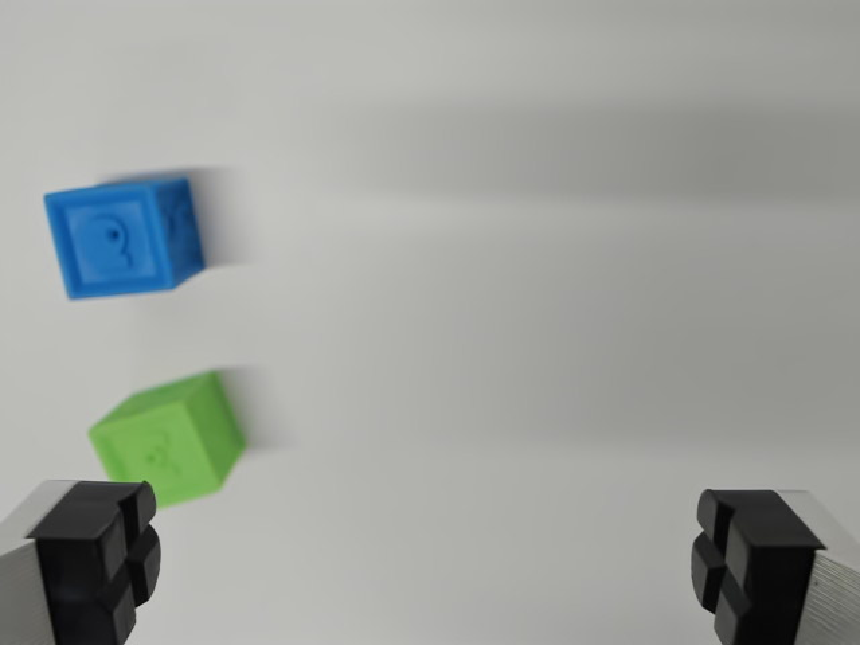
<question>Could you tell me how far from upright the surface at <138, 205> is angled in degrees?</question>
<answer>85</answer>
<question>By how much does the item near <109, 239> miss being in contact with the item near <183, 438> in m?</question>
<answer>0.060</answer>
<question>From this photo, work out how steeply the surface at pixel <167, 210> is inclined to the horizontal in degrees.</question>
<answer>90</answer>
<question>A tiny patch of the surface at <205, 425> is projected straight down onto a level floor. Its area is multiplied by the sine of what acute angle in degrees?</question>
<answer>1</answer>
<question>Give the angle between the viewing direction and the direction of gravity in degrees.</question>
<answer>15</answer>
